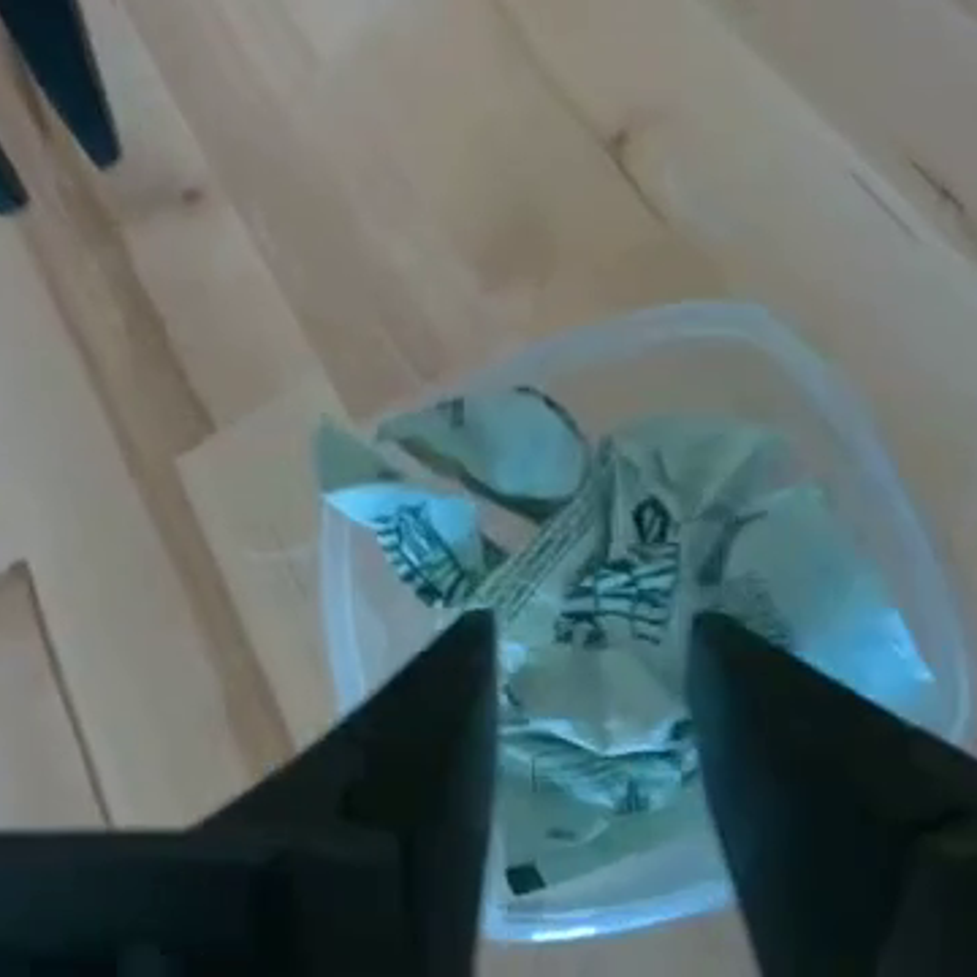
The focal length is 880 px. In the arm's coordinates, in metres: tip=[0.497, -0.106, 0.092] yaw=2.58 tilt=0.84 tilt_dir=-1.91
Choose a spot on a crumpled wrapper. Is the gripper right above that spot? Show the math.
Crumpled wrapper: pixel (587, 554)
Where the gripper would land: (624, 696)
Gap right in the image ≈ -0.004 m
Gap up in the image ≈ 0.021 m
Image right, in the arm's axes = (cos(yaw), sin(yaw)) = (cos(2.58), sin(2.58)) = (-0.846, 0.533)
Image up, in the arm's axes = (-sin(yaw), cos(yaw)) = (-0.533, -0.846)
Move = gap right * image right + gap up * image up = -0.004 * (-0.846, 0.533) + 0.021 * (-0.533, -0.846) = (-0.008, -0.020) m
Goal = tip + move = (0.497, -0.106) + (-0.008, -0.020) = (0.489, -0.126) m
Length of the move = sqrt((-0.008)^2 + (-0.020)^2) = 0.022 m
Lined up (within 0.02 m)? 0.022 >= 0.02, so no
